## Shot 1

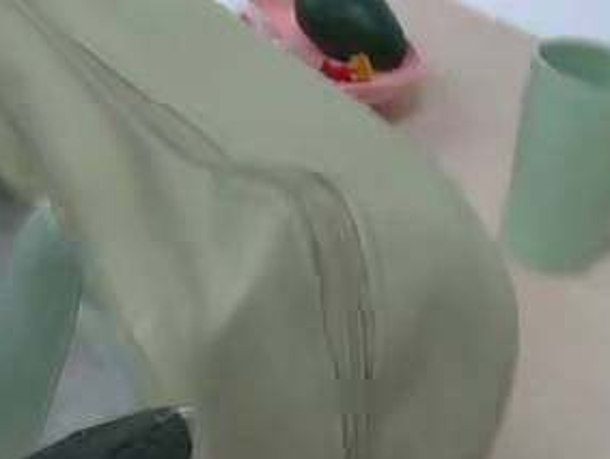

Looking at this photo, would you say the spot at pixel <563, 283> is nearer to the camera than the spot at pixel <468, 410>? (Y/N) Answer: N
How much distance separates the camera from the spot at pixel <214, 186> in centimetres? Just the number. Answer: 17.9
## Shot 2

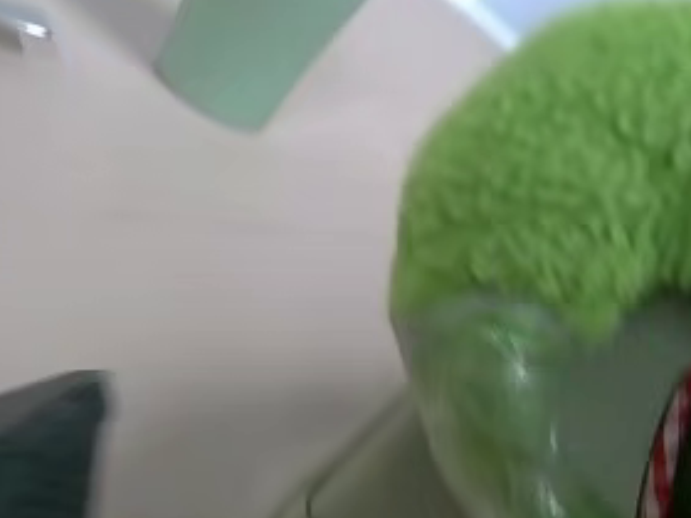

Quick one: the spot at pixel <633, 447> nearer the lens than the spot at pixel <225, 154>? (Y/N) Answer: Y
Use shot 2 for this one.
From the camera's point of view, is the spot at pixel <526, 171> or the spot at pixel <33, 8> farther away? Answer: spot at pixel <33, 8>
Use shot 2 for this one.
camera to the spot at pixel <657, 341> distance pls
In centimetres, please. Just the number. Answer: 10.5
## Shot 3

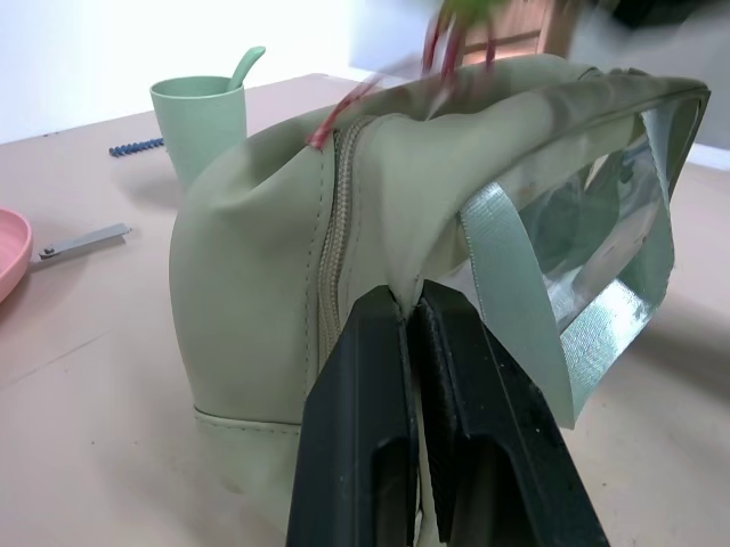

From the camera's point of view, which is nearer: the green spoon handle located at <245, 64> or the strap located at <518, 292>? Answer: strap
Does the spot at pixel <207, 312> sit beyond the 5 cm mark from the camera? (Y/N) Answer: Y
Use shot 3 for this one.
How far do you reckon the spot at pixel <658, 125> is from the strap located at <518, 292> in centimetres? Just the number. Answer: 13.3
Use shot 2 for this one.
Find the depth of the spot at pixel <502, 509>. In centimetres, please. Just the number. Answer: 9.4
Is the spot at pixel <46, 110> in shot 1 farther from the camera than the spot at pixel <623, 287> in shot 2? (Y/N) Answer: Y
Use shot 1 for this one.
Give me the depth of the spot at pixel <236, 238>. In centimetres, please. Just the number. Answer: 17.0
